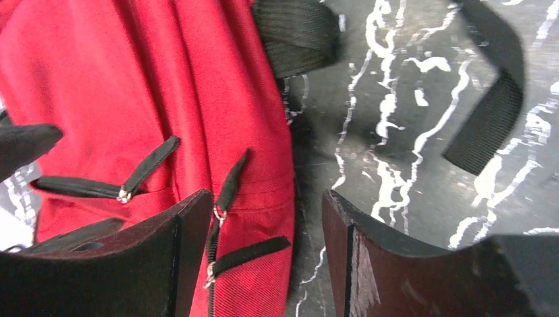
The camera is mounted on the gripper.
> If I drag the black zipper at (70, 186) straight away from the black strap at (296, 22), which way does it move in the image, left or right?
Left
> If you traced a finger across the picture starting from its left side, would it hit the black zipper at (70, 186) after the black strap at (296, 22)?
No
